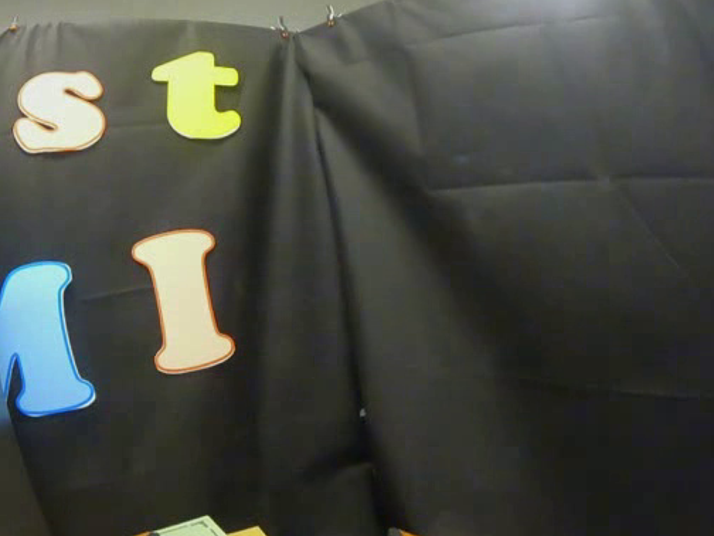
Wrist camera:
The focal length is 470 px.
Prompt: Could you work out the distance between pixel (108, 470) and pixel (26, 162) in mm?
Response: 693 millimetres.

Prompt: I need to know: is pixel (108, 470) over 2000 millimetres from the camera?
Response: No.

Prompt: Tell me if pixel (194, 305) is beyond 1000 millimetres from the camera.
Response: No.

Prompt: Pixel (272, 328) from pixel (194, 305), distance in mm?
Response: 170 millimetres.

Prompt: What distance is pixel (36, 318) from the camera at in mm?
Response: 633 millimetres.

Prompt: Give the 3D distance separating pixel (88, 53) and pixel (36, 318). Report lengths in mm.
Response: 681 millimetres.

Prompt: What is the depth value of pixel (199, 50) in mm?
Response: 961 millimetres.

